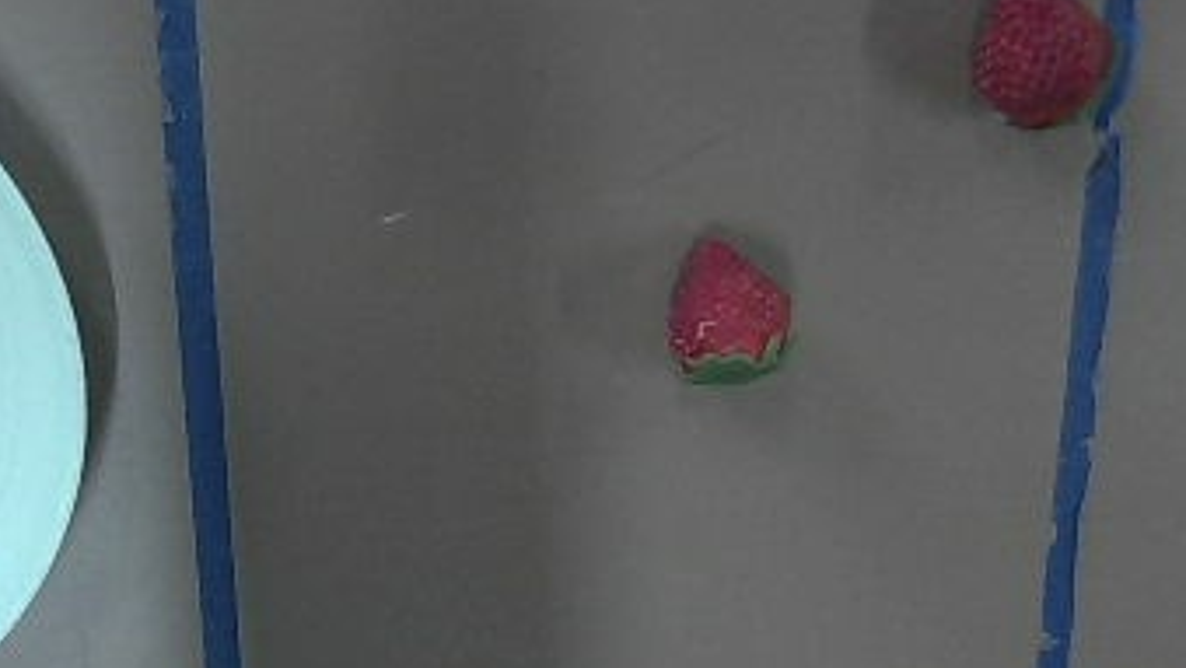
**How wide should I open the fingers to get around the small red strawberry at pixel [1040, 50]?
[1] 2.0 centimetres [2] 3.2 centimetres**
[2]

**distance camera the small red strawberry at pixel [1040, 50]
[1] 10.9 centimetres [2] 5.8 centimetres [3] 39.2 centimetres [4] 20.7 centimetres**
[3]

